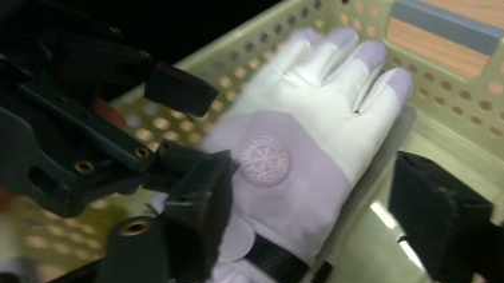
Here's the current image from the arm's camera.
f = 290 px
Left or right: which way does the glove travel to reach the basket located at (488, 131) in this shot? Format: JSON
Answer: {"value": "right"}
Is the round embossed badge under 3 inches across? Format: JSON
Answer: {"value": true}
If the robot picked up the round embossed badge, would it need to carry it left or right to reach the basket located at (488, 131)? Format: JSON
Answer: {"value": "right"}
